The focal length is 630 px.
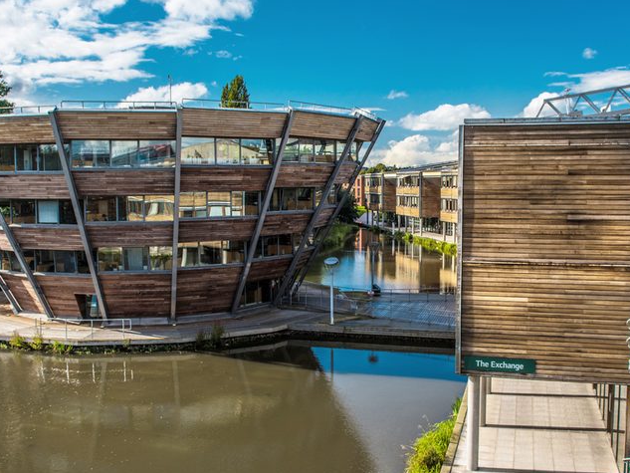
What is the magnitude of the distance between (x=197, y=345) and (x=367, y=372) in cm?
782

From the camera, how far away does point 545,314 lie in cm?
1343

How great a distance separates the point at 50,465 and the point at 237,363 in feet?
33.1

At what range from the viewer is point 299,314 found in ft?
106

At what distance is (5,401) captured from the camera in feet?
72.6

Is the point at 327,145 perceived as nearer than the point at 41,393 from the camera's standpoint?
No

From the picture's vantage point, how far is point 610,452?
50.5 feet

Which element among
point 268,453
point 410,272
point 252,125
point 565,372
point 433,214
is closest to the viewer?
point 565,372

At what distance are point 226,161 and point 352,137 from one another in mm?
6438

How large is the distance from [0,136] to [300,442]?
18397mm

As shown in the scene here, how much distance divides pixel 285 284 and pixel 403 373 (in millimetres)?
10468

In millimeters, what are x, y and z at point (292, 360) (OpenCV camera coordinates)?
(-972, 5353, 27251)

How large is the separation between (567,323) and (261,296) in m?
22.1

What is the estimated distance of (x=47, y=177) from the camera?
27493 mm

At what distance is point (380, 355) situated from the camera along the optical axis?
28.0 meters

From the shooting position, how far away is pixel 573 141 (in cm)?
1315

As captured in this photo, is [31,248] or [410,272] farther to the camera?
[410,272]

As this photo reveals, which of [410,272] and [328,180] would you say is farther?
[410,272]

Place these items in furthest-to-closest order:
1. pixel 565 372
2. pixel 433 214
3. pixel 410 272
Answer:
pixel 433 214
pixel 410 272
pixel 565 372

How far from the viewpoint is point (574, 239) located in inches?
523

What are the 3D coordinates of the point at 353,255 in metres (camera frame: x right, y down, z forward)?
(4.09, 1.98, 66.19)

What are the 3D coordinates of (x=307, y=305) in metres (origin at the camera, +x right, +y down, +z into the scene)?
(-0.42, 3.74, 34.44)

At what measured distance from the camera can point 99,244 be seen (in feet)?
92.7
